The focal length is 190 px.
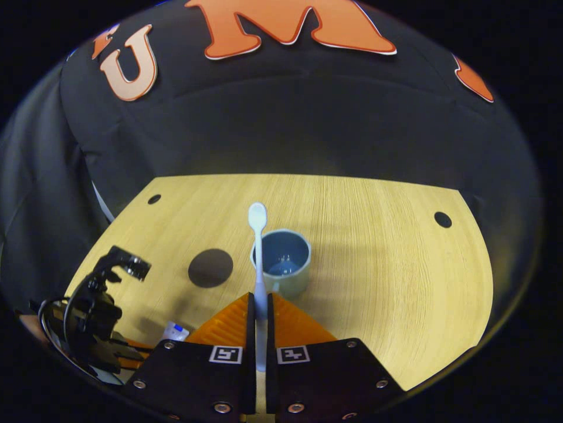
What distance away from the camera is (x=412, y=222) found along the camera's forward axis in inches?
13.67

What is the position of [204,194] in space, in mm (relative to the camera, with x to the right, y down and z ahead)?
(-229, -58, 525)

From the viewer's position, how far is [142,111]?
379 mm

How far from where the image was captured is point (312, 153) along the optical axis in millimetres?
453

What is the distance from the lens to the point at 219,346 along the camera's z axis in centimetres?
6.4

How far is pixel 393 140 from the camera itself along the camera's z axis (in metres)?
0.352

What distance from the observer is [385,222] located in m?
0.360

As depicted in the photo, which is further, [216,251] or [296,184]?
[296,184]

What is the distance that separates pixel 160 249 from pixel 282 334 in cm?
39.9

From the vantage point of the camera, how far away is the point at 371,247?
1.052 ft

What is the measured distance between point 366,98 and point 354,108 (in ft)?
0.135

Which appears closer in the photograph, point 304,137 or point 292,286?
point 292,286

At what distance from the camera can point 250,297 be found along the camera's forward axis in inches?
5.14

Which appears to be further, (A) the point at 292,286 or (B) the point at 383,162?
(B) the point at 383,162

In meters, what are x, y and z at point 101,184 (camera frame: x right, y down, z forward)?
(-0.741, -0.140, 0.501)

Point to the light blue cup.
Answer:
[285,267]

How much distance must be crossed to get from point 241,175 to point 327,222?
0.333 m
